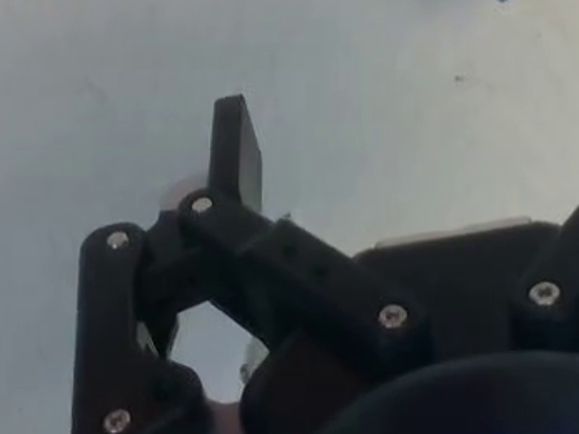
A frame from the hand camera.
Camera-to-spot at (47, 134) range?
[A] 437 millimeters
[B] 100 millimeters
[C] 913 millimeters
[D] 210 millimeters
[A] 437 millimeters
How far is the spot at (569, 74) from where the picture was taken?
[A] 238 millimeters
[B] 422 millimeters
[B] 422 millimeters
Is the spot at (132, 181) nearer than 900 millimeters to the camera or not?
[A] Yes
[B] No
[A] Yes
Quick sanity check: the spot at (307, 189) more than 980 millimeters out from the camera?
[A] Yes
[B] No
[B] No
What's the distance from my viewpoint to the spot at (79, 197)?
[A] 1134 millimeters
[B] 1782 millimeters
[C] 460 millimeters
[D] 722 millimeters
[C] 460 millimeters
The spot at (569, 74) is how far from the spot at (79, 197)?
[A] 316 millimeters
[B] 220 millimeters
[B] 220 millimeters
